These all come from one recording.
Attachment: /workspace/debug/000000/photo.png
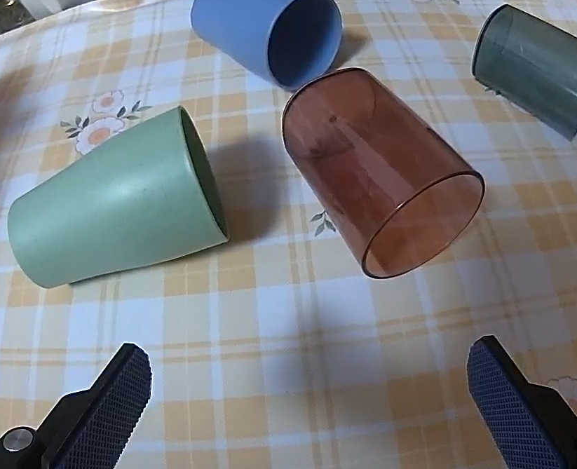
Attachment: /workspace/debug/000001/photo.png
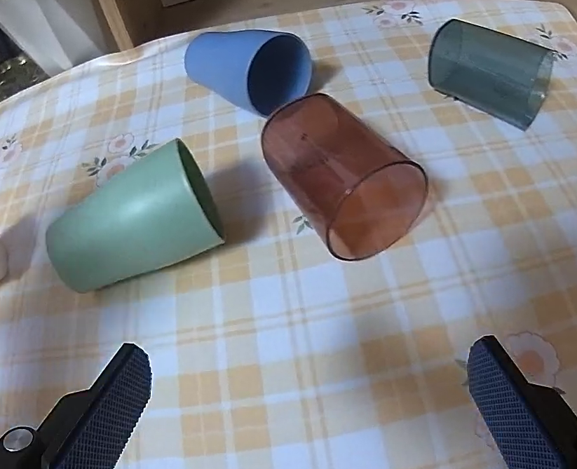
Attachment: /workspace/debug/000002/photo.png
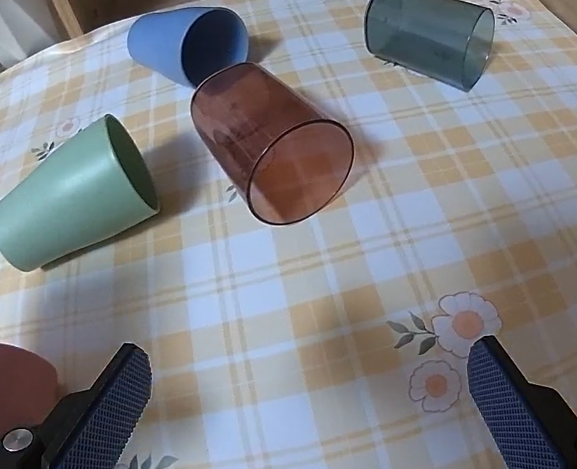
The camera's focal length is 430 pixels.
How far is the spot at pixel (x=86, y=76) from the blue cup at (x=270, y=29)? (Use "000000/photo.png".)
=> 186 mm
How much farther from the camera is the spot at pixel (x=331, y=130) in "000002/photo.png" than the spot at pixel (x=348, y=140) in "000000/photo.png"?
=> 35 mm
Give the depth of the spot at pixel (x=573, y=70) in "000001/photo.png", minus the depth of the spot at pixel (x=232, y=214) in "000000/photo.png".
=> 109 mm
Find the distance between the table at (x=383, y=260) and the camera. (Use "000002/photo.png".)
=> 242 mm
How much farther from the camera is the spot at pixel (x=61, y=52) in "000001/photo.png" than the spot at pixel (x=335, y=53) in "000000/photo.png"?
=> 158 mm
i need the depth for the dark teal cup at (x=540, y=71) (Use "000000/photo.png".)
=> 243 mm
